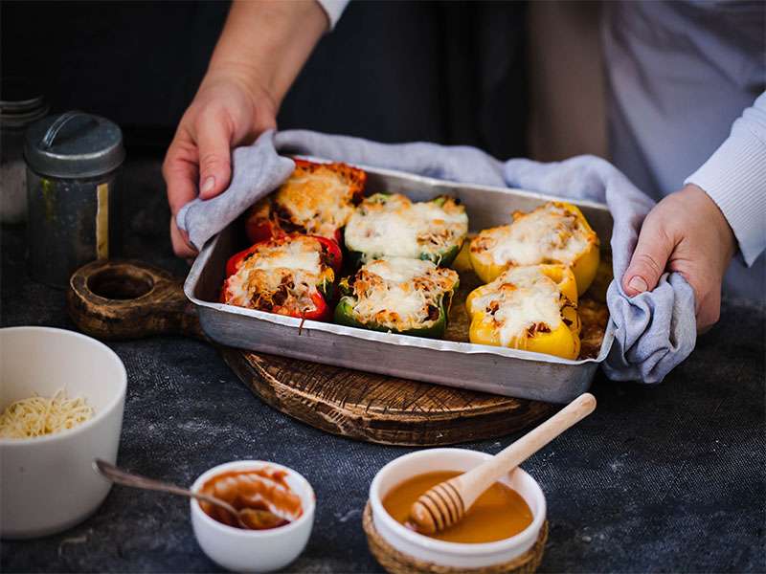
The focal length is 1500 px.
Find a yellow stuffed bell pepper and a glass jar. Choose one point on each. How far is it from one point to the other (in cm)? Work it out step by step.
Yellow stuffed bell pepper: at (539, 243), depth ~ 108.6 cm
Glass jar: at (72, 192), depth ~ 109.1 cm
Difference across the image ~ 34.1 cm
Depth difference = 109.1 - 108.6 = 0.5 cm
Straight-line distance = sqrt(difference across the image**2 + depth difference**2) = sqrt(34.1**2 + 0.5**2) = 34.1 cm
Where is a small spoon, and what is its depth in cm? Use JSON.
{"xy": [166, 487], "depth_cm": 86.0}
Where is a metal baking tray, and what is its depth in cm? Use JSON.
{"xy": [402, 346], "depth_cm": 97.5}
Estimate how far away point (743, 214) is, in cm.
107.9
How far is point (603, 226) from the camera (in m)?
1.15
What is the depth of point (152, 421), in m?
0.99
